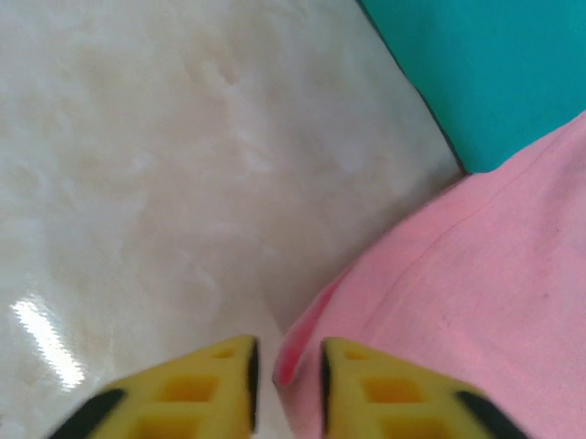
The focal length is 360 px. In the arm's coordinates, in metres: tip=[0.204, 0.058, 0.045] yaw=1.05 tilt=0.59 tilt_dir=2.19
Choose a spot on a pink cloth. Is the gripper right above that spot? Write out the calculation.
Pink cloth: at (471, 292)
Spot straight below the gripper: (262, 326)
Error right in the picture ≈ 0.089 m
Error up in the picture ≈ 0.010 m
Picture right, in the arm's axes = (cos(yaw), sin(yaw)) = (cos(1.05), sin(1.05)) = (0.498, 0.867)
Picture up, in the arm's axes = (-sin(yaw), cos(yaw)) = (-0.867, 0.498)
Move = error right × picture right + error up × picture up = 0.089 × (0.498, 0.867) + 0.010 × (-0.867, 0.498) = (0.036, 0.082) m
Target = tip + move = (0.204, 0.058) + (0.036, 0.082) = (0.240, 0.140) m
Distance to move = √(0.036² + 0.082²) = 0.090 m
Lined up (within 0.02 m)? 0.090 ≥ 0.02, so no
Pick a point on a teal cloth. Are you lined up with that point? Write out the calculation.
Teal cloth: at (495, 66)
Spot straight below the gripper: (262, 326)
Error right in the picture ≈ 0.071 m
Error up in the picture ≈ 0.088 m
Picture right, in the arm's axes = (cos(yaw), sin(yaw)) = (cos(1.05), sin(1.05)) = (0.498, 0.867)
Picture up, in the arm's axes = (-sin(yaw), cos(yaw)) = (-0.867, 0.498)
Move = error right × picture right + error up × picture up = 0.071 × (0.498, 0.867) + 0.088 × (-0.867, 0.498) = (-0.041, 0.105) m
Target = tip + move = (0.204, 0.058) + (-0.041, 0.105) = (0.163, 0.163) m
Distance to move = √((-0.041)² + 0.105²) = 0.113 m
Lined up (within 0.02 m)? 0.113 ≥ 0.02, so no
